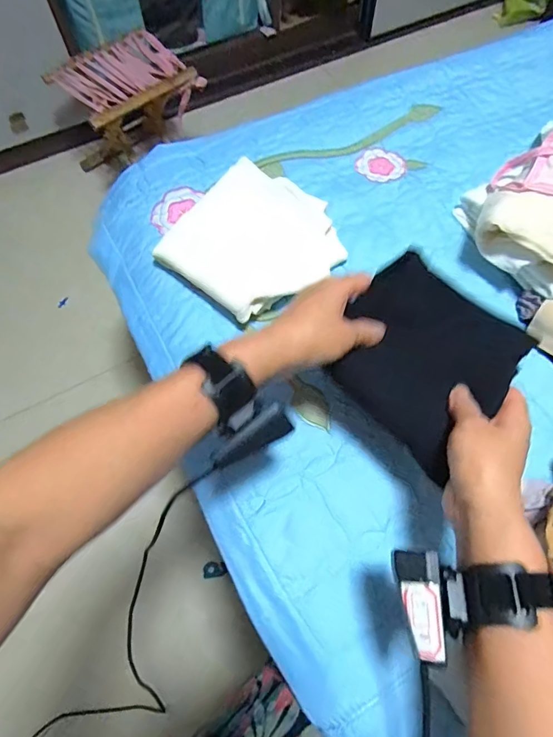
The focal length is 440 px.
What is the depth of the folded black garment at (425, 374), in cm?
41.0
